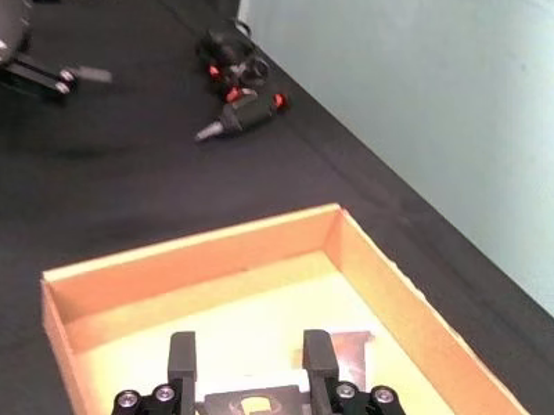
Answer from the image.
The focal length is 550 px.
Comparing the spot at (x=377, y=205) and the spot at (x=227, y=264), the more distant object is the spot at (x=377, y=205).
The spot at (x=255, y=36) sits 112 cm from the camera.
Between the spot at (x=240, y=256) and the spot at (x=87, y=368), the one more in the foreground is the spot at (x=87, y=368).
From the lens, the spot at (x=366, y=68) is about 89 cm away.
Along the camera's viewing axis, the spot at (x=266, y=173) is 46 cm out.
